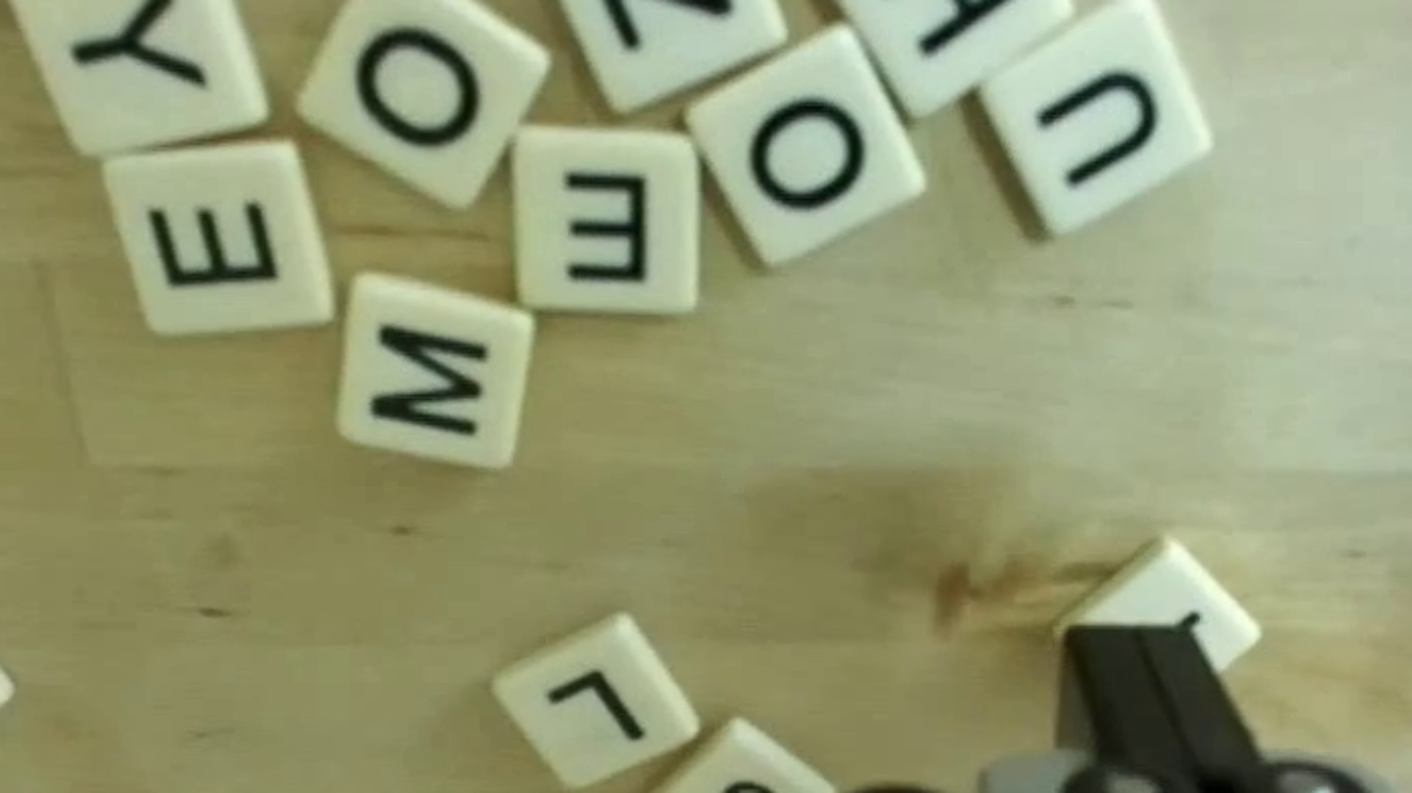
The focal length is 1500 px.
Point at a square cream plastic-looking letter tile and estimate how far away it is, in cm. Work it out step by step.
Position in the image: (599, 708)
Edge pixels: (529, 739), (666, 671)
Size in the image = √((666 - 529)² + (739 - 671)²) = 153 px
Actual size ≈ 1.9 cm
Depth = focal length · actual size / size in the image = 1500 · 1.9 / 153 = 18.6 cm
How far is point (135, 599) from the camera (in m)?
0.175
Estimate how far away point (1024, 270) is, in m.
0.164
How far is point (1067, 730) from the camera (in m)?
0.157
